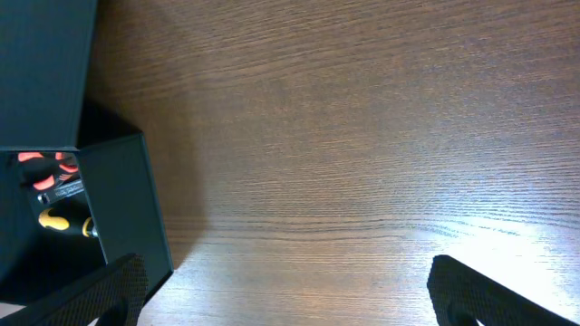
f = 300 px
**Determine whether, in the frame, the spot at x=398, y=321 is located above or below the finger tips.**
In the frame, the spot at x=398, y=321 is below the finger tips.

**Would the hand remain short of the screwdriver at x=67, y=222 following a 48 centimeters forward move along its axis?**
No

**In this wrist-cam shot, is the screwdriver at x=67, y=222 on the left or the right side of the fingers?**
My answer: left.

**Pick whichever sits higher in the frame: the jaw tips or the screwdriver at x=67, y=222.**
The screwdriver at x=67, y=222 is higher in the frame.

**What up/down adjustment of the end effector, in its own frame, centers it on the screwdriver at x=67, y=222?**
Go 13.7 centimeters down.

